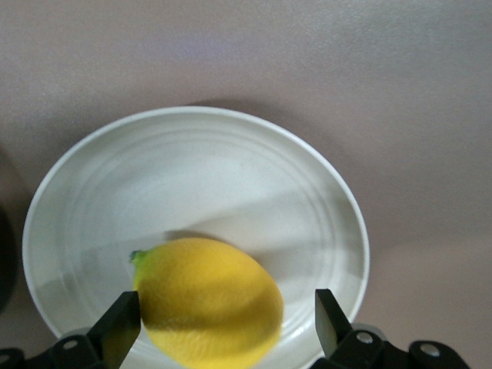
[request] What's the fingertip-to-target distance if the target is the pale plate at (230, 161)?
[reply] approx. 2.9 in
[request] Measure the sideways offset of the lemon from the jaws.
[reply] left 0.3 in
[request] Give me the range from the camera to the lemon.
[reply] approx. 5.6 in
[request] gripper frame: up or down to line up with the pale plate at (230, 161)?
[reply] up
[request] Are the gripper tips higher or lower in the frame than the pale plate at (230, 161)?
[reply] lower
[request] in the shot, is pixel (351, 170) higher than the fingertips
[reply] yes
